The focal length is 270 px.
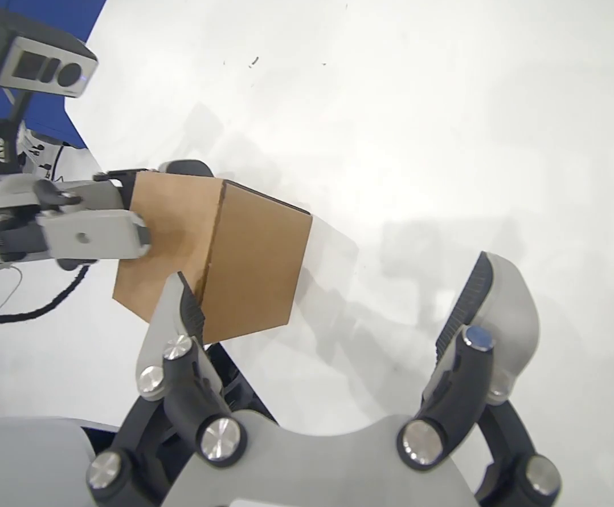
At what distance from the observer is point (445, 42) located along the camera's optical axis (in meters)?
0.163

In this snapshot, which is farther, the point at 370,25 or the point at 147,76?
the point at 147,76

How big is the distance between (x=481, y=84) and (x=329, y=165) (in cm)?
10.0

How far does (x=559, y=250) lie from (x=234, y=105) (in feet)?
0.866

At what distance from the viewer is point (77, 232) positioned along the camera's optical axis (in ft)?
0.406

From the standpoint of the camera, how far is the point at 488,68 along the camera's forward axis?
14.9 centimetres

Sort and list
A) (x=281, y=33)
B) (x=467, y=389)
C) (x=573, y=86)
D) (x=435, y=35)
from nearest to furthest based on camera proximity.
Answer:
(x=467, y=389) → (x=573, y=86) → (x=435, y=35) → (x=281, y=33)

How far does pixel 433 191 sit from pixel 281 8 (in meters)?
0.223

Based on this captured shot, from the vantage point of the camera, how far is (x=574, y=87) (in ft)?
0.416

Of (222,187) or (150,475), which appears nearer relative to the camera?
(150,475)

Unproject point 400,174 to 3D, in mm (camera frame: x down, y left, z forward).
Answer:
(-49, -60, 168)

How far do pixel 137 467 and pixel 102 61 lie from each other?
1.922ft

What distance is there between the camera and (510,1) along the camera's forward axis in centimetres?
14.6

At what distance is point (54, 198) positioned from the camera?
135 millimetres

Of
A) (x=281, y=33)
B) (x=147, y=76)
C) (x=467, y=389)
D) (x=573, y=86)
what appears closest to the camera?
(x=467, y=389)

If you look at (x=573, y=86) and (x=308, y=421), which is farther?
(x=308, y=421)

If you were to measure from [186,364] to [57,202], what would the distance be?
118 millimetres

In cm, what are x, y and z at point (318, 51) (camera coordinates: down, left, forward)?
(-15.9, -1.0, 21.2)

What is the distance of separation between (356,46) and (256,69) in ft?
0.317

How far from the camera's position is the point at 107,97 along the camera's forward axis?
15.56 inches

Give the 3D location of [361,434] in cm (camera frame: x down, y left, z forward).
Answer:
(3.9, -1.2, 5.7)

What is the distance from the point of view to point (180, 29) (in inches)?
12.55

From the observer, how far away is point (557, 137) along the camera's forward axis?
0.129m
